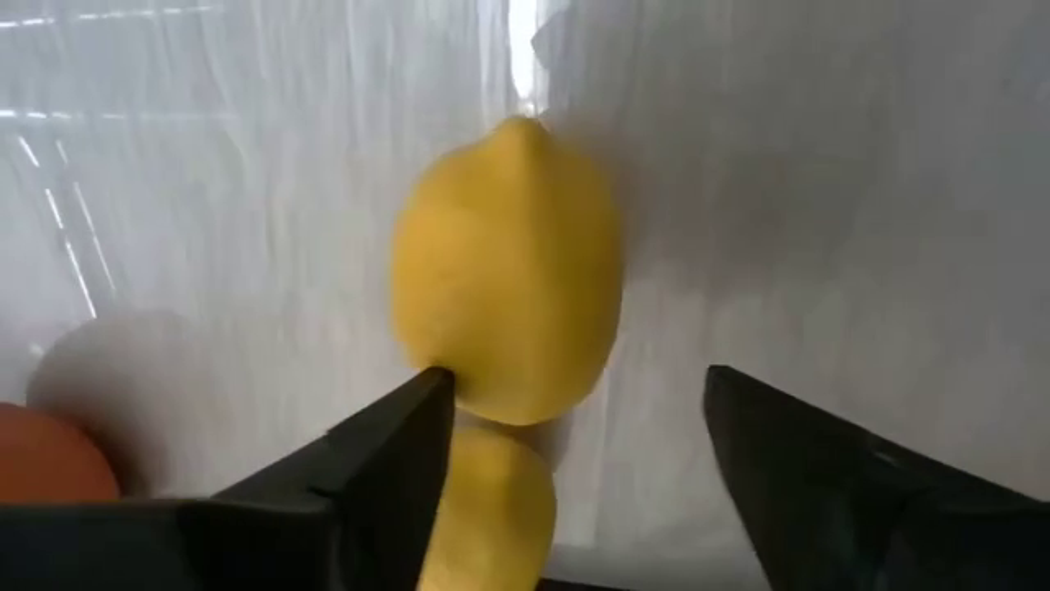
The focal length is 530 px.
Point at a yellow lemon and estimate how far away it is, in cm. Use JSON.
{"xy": [504, 273], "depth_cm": 9.6}
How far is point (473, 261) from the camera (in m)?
0.098
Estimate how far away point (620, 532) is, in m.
0.175
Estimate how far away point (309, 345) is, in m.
0.164
